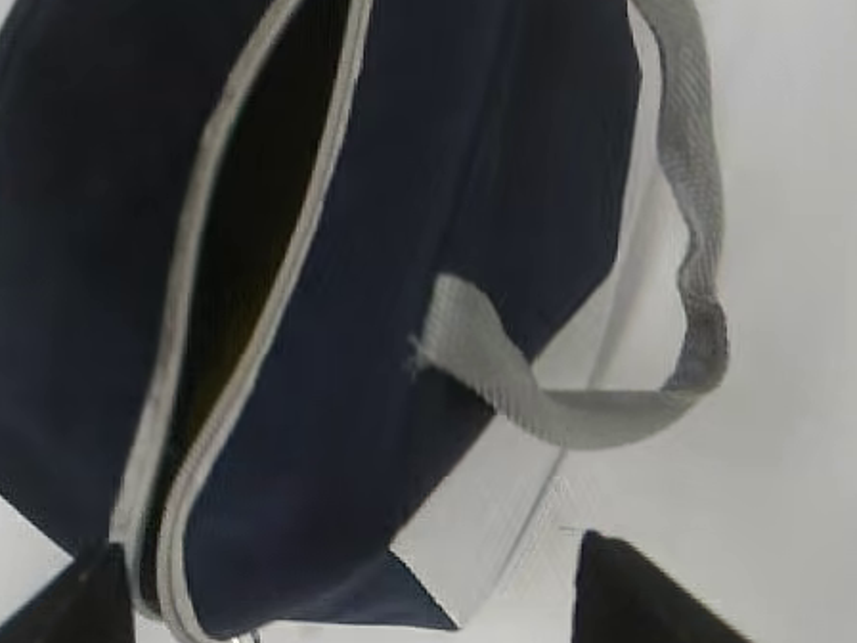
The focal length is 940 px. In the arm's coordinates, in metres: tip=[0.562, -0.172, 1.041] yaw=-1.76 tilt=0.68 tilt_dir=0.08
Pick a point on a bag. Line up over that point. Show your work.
Bag: pixel (410, 274)
Where the gripper would land: (473, 619)
Error right in the picture ≈ 0.005 m, ignoring height (the point only appears left of the landing spot because of the viewpoint)
Error up in the picture ≈ 0.061 m
Picture right, in the arm's axes = (cos(yaw), sin(yaw)) = (cos(-1.76), sin(-1.76)) = (-0.188, -0.982)
Picture up, in the arm's axes = (-sin(yaw), cos(yaw)) = (0.982, -0.188)
Move = error right × picture right + error up × picture up = 0.005 × (-0.188, -0.982) + 0.061 × (0.982, -0.188) = (0.059, -0.016) m
Target = tip + move = (0.562, -0.172) + (0.059, -0.016) = (0.621, -0.188) m
Distance to move = √(0.059² + (-0.016)²) = 0.061 m
Lined up before moving (within 0.02 m)? 0.061 ≥ 0.02, so no
